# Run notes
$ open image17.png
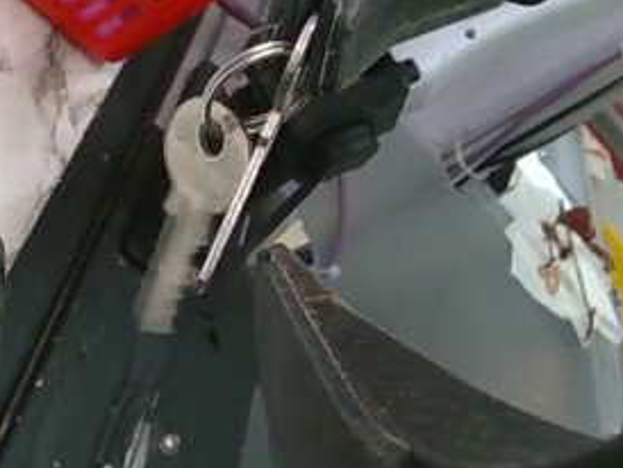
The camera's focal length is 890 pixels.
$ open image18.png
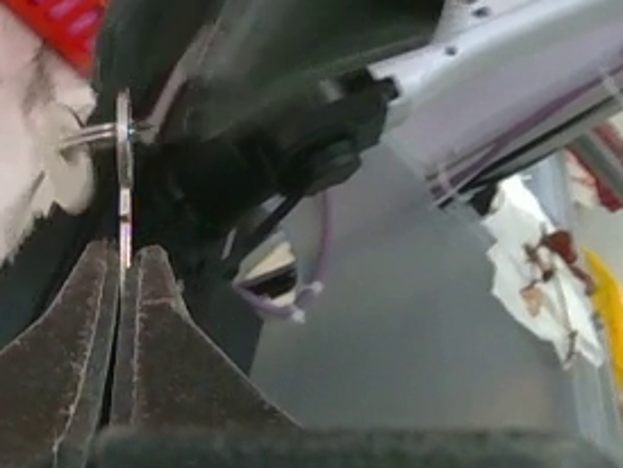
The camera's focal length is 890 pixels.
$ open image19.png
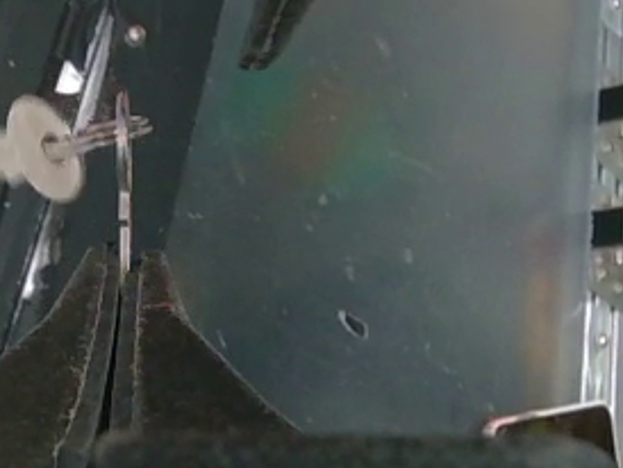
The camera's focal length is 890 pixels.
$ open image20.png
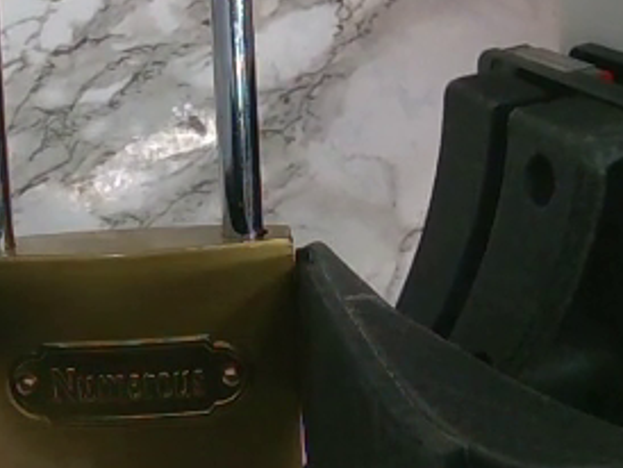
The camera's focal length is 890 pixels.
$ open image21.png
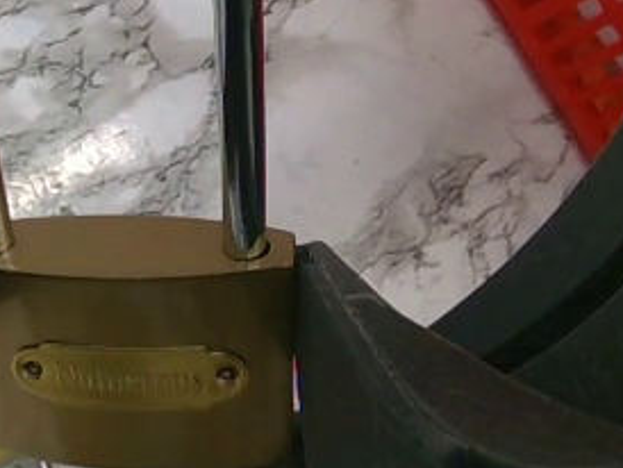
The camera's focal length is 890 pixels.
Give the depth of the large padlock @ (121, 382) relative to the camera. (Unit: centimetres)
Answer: 14.1
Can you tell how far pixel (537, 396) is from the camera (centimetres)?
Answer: 9.1
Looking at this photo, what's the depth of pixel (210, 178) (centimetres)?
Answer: 35.3
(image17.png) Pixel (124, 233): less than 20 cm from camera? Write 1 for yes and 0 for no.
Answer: 0
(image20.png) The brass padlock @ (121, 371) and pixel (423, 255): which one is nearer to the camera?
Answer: brass padlock @ (121, 371)
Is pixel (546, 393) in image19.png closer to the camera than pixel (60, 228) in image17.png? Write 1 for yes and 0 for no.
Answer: 0
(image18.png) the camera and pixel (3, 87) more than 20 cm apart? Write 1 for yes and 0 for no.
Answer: 1
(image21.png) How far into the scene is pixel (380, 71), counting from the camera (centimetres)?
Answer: 41.2
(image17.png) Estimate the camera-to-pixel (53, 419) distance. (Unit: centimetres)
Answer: 39.7
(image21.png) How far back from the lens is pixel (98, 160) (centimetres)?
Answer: 32.8
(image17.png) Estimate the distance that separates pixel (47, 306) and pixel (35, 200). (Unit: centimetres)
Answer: 5.7
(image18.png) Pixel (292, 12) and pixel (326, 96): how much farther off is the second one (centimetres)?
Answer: 30.1
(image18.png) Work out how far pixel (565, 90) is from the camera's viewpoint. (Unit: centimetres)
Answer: 80.5
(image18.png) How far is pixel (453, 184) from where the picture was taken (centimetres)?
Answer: 87.2
